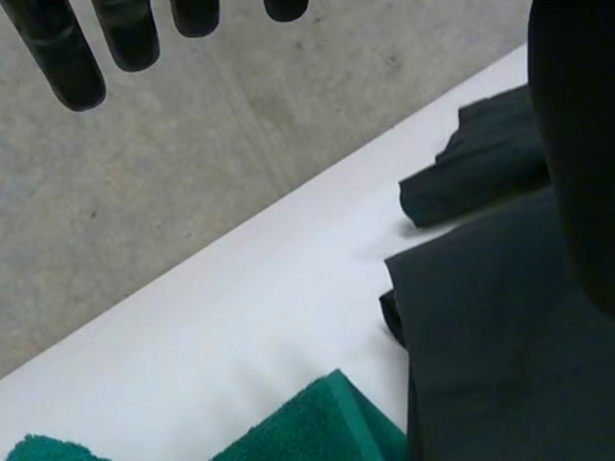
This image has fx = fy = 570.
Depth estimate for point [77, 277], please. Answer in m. 0.629 m or so.
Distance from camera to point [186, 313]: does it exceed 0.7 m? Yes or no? No
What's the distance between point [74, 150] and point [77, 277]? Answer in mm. ~141 mm
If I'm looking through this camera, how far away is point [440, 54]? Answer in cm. The depth is 77.7 cm.
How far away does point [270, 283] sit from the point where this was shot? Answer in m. That's 0.491 m.
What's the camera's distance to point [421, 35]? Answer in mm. I'd say 760 mm.
